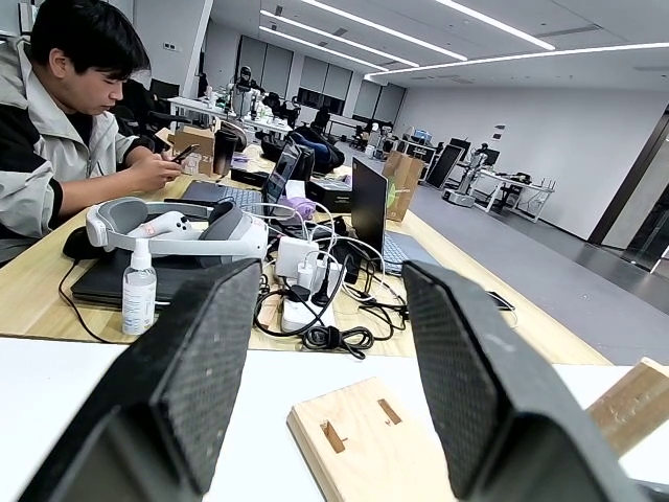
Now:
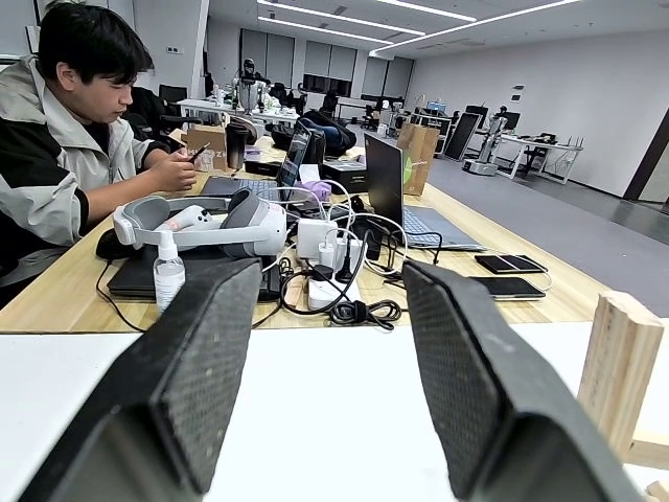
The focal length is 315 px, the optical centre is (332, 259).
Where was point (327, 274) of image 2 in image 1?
[304, 296]
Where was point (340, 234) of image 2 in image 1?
[320, 257]
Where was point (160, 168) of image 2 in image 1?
[142, 166]
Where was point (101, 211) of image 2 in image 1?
[75, 206]
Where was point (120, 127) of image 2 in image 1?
[105, 119]
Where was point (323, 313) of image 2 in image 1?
[296, 336]
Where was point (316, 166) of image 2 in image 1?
[302, 183]
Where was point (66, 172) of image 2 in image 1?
[42, 160]
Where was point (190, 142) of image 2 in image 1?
[177, 143]
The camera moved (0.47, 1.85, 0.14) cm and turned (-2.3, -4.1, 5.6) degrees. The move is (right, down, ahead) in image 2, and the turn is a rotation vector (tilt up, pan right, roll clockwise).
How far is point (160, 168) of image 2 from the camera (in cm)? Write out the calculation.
Same point in image 1: (142, 166)
Lens distortion: small
With the camera's turn undone = (142, 166) rotated by (2.3, 4.1, -5.6) degrees = (161, 174)
Disparity in y = 174 − 168 = 6 px, too small to triangulate
Depth by eye ≈ 87.7 cm
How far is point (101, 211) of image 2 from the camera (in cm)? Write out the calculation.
Same point in image 1: (75, 206)
Lens distortion: small
With the camera's turn undone = (75, 206) rotated by (2.3, 4.1, -5.6) degrees = (105, 219)
Disparity in y = 219 − 211 = 8 px, too small to triangulate
Depth by eye ≈ 75.6 cm
